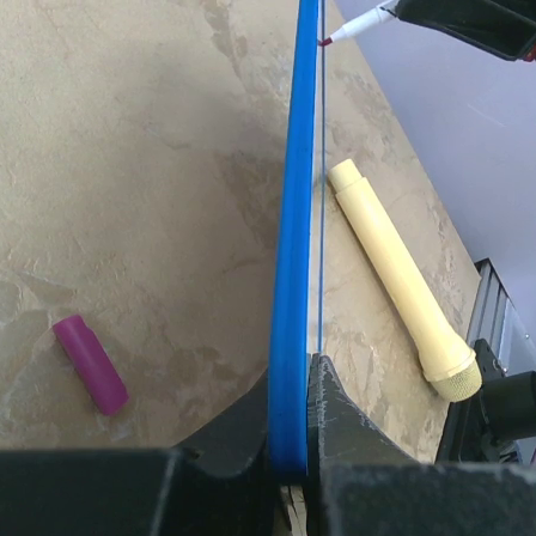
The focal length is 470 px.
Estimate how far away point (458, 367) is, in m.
0.398
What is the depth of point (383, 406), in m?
0.358
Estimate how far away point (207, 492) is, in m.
0.041
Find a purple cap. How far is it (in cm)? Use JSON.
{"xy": [89, 364], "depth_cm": 18.3}
